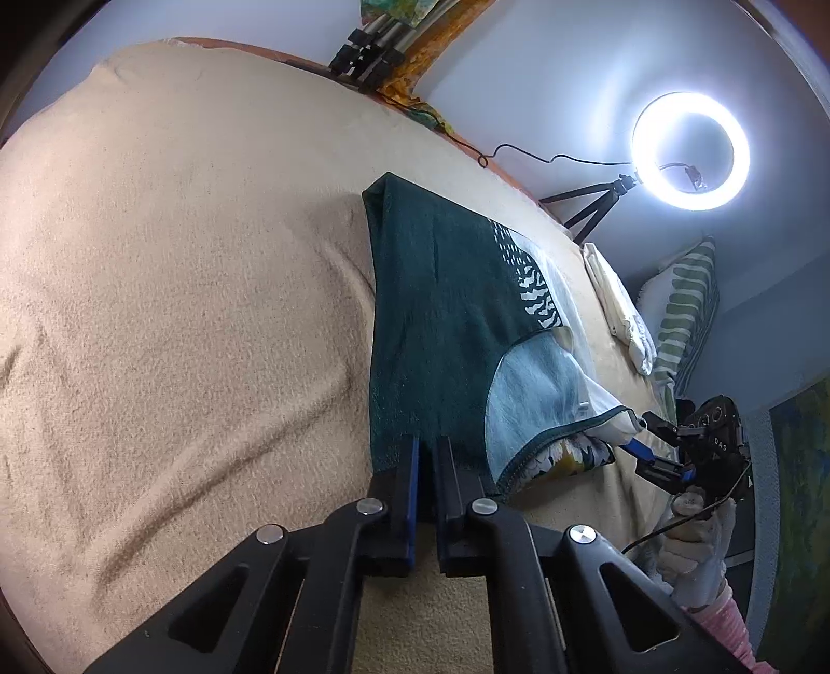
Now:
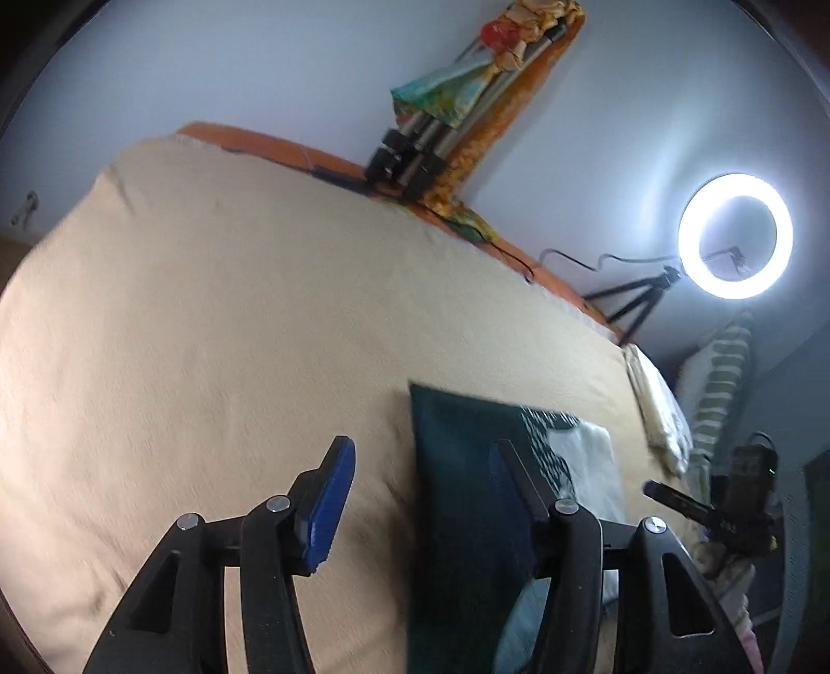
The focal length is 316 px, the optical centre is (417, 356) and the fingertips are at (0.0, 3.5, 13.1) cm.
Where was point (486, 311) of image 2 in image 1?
[439, 169]
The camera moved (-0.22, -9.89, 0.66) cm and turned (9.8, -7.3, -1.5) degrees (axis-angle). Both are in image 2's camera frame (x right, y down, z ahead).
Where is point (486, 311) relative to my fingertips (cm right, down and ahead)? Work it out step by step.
Same point in image 1: (439, 169)
Lens distortion: too large to triangulate
Depth by eye ≈ 29.8 cm
Right of the camera ≈ 6.7 cm
Down from the camera ≈ -4.3 cm
Offset = (right, down, depth) − fingertips = (6.7, -4.3, 29.8) − (0.0, 3.5, 13.1) = (6.7, -7.8, 16.7) cm
Between the fingers? no
